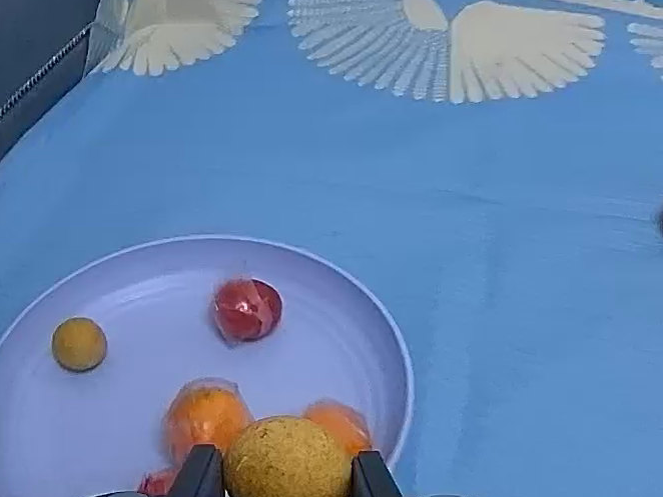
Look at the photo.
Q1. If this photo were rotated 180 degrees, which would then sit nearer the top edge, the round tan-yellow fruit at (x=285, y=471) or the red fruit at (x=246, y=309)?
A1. The round tan-yellow fruit

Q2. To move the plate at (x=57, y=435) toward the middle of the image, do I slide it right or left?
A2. Right

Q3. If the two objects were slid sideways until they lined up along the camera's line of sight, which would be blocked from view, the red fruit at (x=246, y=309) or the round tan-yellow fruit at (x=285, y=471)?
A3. The red fruit

